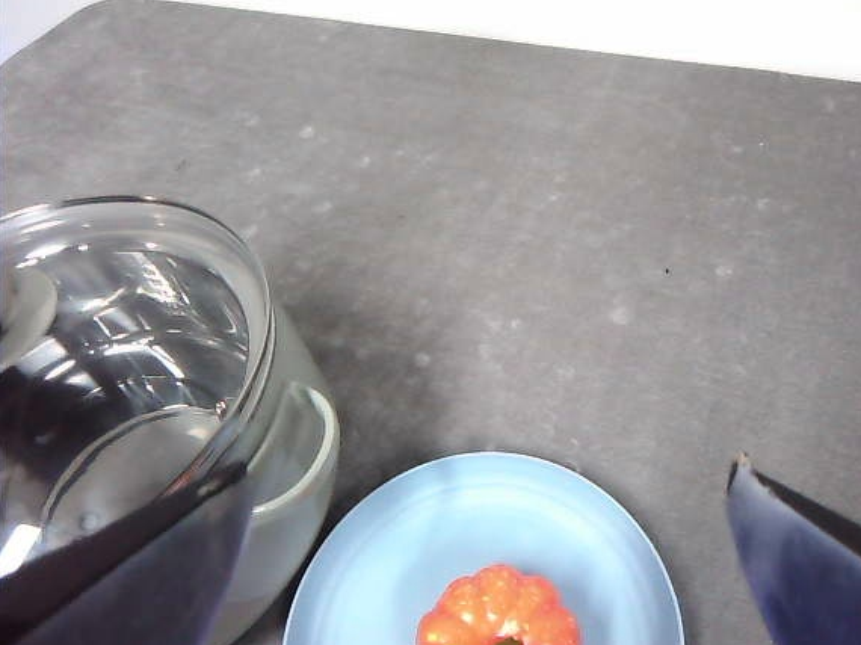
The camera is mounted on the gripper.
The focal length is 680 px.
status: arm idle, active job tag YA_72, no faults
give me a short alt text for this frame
Wrist camera view of a tabletop

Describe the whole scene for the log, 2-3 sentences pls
A clear glass pot with handles sits at the left on a grey, speckled surface. Next to it is a light blue plate holding a shiny orange-red, pumpkin-shaped item. Two dark, bluish gripper fingers poke in from the lower left and right.

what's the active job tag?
The active job tag is YA_72.

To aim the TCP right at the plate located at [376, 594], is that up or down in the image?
Down, as the camera sees it.

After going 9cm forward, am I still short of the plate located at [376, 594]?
yes

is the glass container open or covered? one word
Open

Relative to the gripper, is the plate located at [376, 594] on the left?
yes

